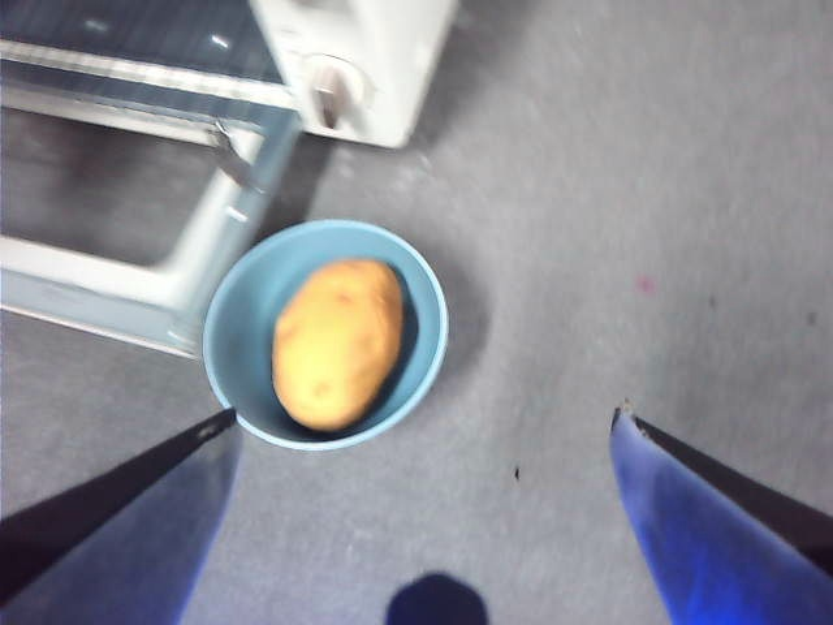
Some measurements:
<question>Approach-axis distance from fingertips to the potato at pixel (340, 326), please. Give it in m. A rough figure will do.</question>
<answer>0.15m</answer>
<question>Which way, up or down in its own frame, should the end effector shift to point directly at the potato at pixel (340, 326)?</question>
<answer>down</answer>
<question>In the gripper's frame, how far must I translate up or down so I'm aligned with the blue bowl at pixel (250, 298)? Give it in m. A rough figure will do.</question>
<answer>0.04m down</answer>
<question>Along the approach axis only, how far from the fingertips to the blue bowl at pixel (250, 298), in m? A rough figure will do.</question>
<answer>0.19m</answer>
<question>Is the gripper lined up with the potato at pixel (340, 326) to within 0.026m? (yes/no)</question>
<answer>no</answer>
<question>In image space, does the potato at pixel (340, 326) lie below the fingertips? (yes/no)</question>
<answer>no</answer>
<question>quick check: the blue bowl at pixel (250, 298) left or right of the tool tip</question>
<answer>left</answer>
